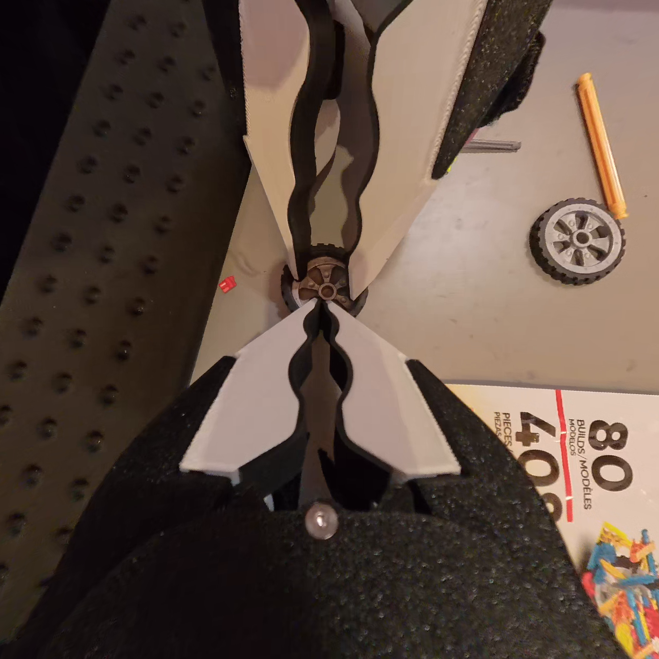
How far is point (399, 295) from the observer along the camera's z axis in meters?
0.161

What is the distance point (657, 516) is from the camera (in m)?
0.138

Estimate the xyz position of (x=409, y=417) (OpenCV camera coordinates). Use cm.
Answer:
(2.1, 2.3, 7.6)

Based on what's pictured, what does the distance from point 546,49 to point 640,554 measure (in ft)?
0.901

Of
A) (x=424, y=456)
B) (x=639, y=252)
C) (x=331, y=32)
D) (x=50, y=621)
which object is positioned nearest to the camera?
(x=50, y=621)

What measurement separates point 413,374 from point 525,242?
127 mm

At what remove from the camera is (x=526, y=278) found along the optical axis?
16.2 cm

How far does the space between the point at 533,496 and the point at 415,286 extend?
118 millimetres

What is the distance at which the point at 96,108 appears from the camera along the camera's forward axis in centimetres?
15.5

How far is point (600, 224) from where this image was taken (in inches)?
6.31

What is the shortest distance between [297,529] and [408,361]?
6.1cm

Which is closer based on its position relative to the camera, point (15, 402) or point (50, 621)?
point (50, 621)

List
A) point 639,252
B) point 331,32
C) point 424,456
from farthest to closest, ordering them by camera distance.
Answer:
point 639,252
point 331,32
point 424,456

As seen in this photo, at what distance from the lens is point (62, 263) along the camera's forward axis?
0.474 ft

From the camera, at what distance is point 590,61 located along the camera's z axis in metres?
0.179

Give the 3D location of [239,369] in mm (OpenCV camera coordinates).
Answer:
(-28, 13, 90)

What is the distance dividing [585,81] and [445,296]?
0.483ft

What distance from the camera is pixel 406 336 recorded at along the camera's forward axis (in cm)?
15.8

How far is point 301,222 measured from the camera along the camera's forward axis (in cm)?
13.2

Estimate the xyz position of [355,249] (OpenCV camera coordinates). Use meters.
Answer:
(0.010, -0.032, 0.120)

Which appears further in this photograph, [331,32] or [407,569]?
[331,32]

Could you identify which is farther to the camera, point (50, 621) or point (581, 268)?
point (581, 268)

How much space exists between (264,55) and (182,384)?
13.9 cm
